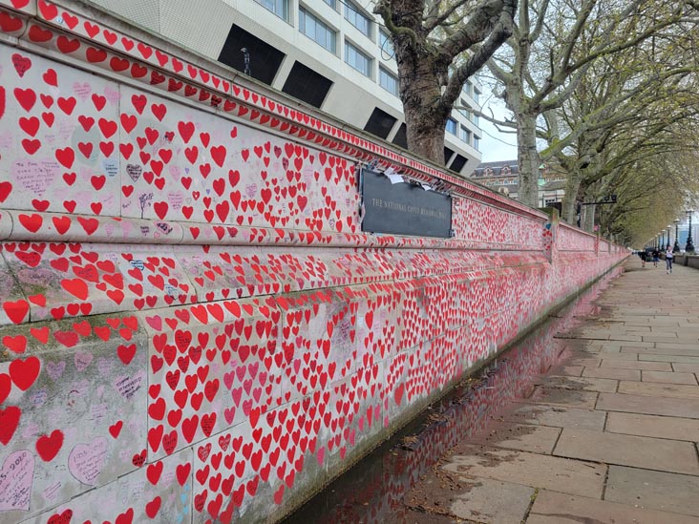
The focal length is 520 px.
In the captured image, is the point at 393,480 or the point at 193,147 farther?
the point at 393,480

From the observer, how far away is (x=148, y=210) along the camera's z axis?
82.0 inches

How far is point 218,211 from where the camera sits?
2443 millimetres

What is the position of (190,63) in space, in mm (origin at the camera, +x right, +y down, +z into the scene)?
(-680, -849, 2217)

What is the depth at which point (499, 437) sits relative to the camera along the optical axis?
384cm

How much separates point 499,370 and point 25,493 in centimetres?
527

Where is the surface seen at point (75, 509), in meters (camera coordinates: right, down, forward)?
(-0.85, 0.77, 1.62)

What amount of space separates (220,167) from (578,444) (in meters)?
3.08

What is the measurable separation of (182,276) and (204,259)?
0.19 meters

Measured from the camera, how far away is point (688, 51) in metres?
14.1

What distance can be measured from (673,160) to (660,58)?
58.2 feet

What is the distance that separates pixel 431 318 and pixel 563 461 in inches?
60.6

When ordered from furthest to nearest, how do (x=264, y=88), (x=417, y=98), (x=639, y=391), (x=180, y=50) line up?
(x=417, y=98), (x=639, y=391), (x=264, y=88), (x=180, y=50)

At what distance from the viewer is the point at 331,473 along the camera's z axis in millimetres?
3023

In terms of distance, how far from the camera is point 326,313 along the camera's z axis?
9.82ft

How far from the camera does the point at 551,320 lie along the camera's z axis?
10641 mm

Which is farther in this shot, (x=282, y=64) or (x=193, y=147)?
(x=282, y=64)

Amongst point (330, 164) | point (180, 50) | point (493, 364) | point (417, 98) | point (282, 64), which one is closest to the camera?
point (180, 50)

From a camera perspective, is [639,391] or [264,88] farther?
[639,391]

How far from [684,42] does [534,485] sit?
15.8m

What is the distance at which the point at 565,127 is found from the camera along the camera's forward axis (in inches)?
1287

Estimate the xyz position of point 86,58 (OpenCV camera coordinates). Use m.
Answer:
(-0.92, -0.71, 1.81)

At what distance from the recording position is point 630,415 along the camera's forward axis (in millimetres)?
4355
